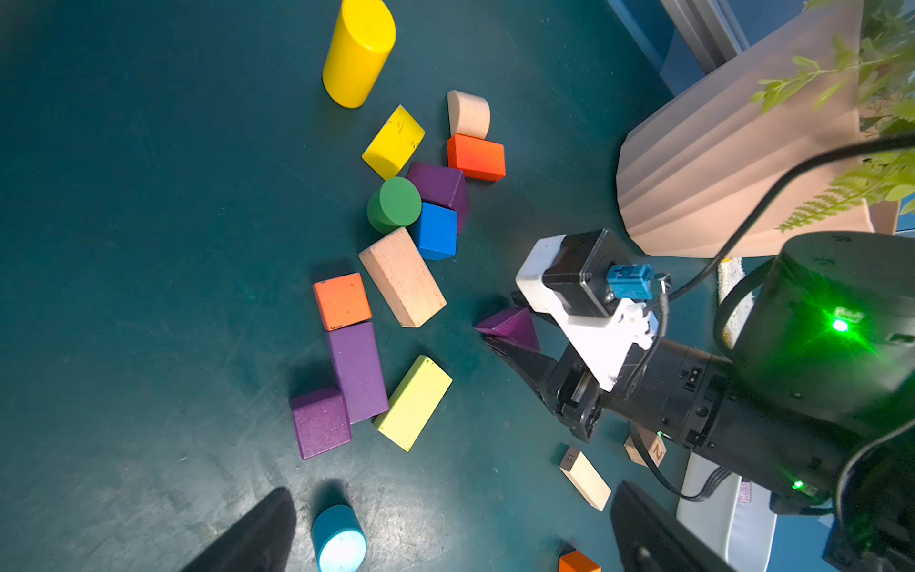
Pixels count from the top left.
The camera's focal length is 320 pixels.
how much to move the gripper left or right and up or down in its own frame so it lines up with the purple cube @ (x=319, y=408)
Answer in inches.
3.1 inches to the left and 1.8 inches down.
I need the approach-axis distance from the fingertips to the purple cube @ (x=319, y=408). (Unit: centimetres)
Approx. 8.3 centimetres.
